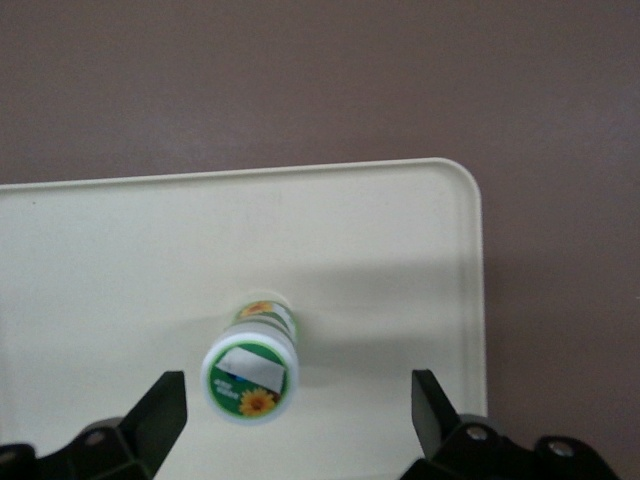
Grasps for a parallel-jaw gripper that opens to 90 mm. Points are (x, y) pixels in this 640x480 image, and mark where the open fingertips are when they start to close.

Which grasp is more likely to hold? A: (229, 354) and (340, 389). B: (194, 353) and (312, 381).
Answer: B

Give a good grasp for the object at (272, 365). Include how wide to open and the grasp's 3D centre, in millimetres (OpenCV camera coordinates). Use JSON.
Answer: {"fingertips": [[197, 342], [313, 377]], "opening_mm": 76, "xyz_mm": [-43, 75, 243]}

